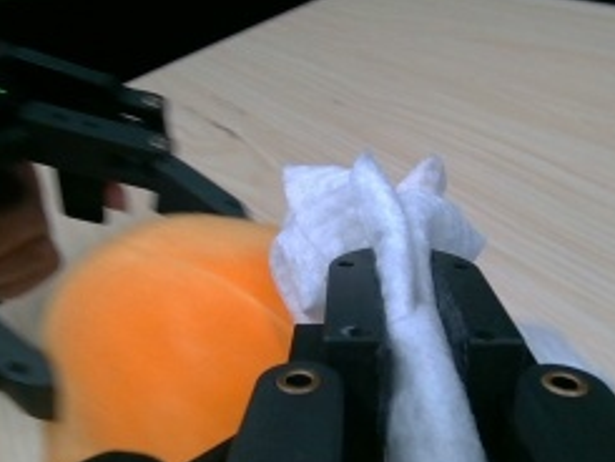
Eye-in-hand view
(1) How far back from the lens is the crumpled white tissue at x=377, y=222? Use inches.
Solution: about 4.2 in
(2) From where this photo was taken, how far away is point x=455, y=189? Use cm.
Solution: about 31.9 cm
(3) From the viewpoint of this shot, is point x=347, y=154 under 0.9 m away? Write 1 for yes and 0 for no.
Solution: 1
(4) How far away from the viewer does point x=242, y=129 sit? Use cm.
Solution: about 43.4 cm
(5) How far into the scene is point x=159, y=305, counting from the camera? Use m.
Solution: about 0.119 m
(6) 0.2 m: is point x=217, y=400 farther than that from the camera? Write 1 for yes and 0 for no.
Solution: 0
